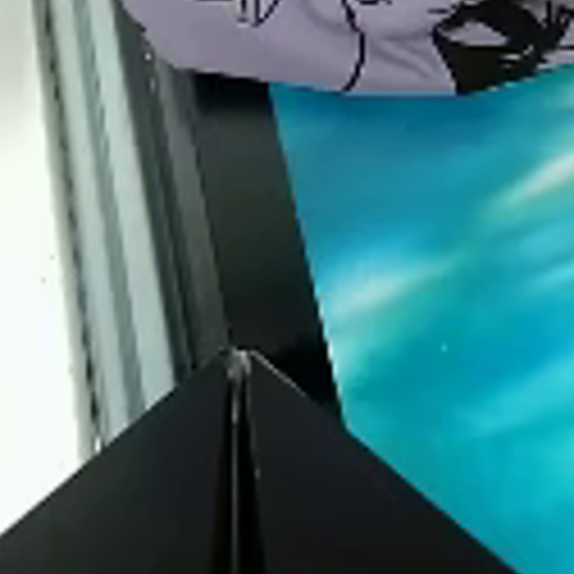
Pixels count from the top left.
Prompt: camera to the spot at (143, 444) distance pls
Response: Approx. 13.0 centimeters.

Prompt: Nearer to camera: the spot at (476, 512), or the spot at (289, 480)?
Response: The spot at (289, 480).

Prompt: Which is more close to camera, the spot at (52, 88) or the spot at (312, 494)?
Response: The spot at (312, 494).

